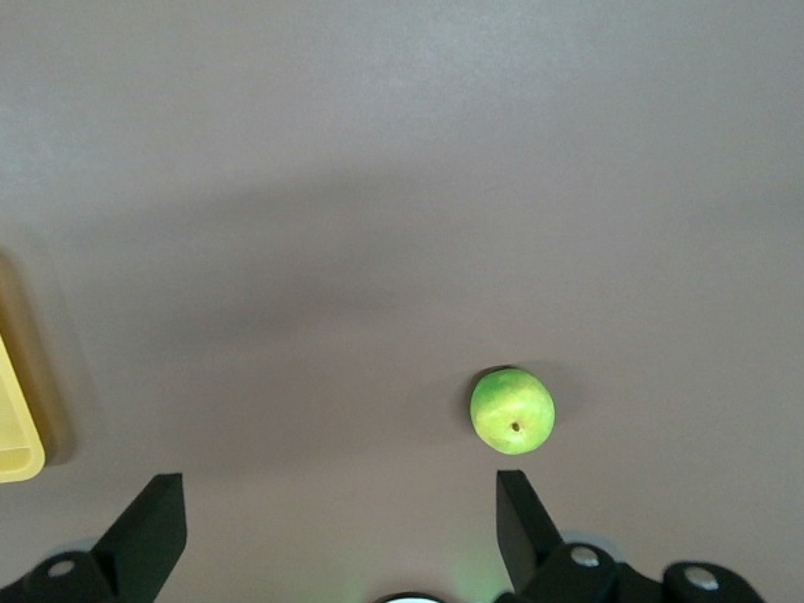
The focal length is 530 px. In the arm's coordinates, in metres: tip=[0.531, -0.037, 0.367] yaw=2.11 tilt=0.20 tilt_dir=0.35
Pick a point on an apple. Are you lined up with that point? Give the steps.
Apple: at (511, 403)
Spot straight below the gripper: (374, 233)
Gap right in the picture ≈ 0.131 m
Gap up in the picture ≈ -0.154 m
Picture right, in the arm's axes = (cos(yaw), sin(yaw)) = (cos(2.11), sin(2.11)) = (-0.513, 0.858)
Picture up, in the arm's axes = (-sin(yaw), cos(yaw)) = (-0.858, -0.513)
Move = gap right × picture right + gap up × picture up = 0.131 × (-0.513, 0.858) + (-0.154) × (-0.858, -0.513) = (0.065, 0.191) m
Goal = tip + move = (0.531, -0.037) + (0.065, 0.191) = (0.596, 0.154) m
Distance to move = √(0.065² + 0.191²) = 0.202 m
Lined up (within 0.02 m)? 0.202 ≥ 0.02, so no
